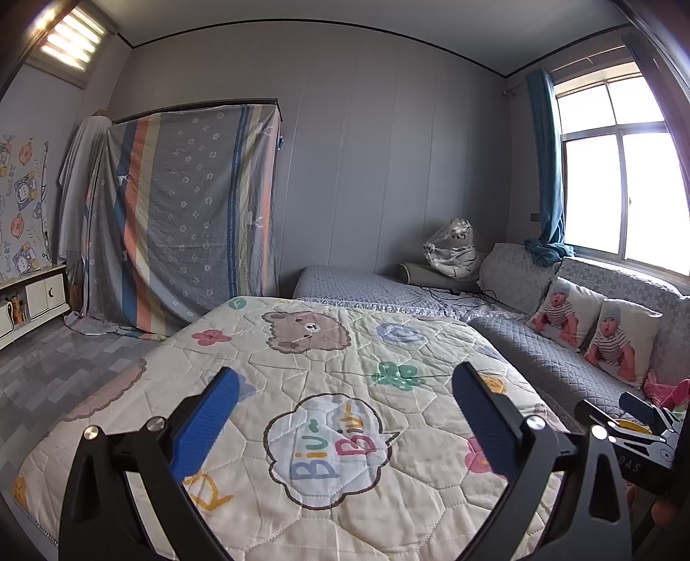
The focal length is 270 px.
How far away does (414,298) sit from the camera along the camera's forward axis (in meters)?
1.537

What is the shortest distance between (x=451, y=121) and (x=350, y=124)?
0.999 meters

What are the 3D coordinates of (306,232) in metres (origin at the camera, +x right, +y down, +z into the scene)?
(-0.316, -0.501, 2.112)

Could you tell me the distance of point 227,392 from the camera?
9.7 centimetres

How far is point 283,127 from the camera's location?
1.851 metres

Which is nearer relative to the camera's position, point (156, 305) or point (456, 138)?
point (156, 305)

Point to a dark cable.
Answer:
(458, 298)

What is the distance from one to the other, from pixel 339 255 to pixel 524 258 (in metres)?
1.518

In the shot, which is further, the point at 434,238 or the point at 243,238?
the point at 434,238

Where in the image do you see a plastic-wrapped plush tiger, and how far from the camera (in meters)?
(453, 250), 2.043 meters

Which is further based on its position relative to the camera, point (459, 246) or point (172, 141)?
point (459, 246)

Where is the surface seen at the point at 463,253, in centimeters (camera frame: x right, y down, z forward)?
(99.3, -33.4, 205.8)

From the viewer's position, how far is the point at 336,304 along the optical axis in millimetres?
1232

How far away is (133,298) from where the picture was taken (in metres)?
1.489

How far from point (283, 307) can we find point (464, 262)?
181.2cm

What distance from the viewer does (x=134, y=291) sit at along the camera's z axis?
1.484m

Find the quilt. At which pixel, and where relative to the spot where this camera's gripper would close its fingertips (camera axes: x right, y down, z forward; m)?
(301, 388), offset (-0.065, 0.107, 0.245)

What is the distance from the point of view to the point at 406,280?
2.038 m

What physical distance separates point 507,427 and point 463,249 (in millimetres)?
2242

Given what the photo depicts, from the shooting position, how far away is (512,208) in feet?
7.271
